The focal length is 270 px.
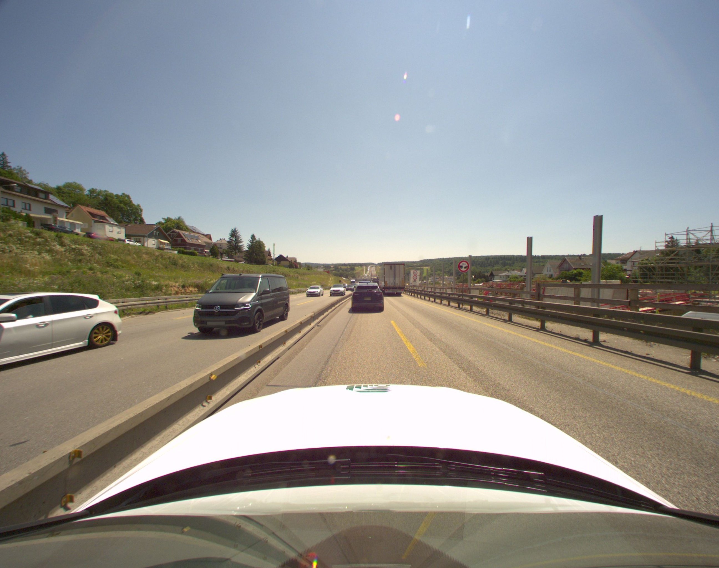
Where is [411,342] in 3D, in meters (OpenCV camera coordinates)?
(1.24, 1.55, 7.10)

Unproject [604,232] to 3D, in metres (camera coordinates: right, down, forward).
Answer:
(10.54, -2.16, 11.82)

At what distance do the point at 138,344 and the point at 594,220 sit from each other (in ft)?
57.7

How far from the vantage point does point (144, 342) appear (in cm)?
739

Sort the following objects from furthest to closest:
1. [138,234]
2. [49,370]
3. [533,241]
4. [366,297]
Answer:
[138,234]
[533,241]
[366,297]
[49,370]

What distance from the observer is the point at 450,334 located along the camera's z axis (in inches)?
318

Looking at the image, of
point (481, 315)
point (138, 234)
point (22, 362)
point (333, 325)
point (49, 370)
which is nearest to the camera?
point (49, 370)

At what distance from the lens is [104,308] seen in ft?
23.5

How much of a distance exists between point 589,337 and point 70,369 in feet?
38.2

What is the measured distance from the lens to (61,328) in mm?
5899

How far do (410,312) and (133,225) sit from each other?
97.9 m

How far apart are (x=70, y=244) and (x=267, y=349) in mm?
42588

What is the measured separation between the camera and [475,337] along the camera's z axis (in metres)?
7.54

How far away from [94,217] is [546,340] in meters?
88.4

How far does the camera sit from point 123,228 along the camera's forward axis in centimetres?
6760

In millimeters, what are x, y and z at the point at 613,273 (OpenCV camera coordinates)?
(71056, -2462, 76836)

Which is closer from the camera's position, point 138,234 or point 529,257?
point 529,257

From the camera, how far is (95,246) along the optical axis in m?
36.4

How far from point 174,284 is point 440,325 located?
27.4m

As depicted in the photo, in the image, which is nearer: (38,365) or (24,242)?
(38,365)

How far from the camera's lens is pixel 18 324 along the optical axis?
17.3 feet

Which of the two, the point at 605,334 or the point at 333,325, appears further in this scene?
the point at 333,325

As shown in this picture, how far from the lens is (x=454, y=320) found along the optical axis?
11.1 metres
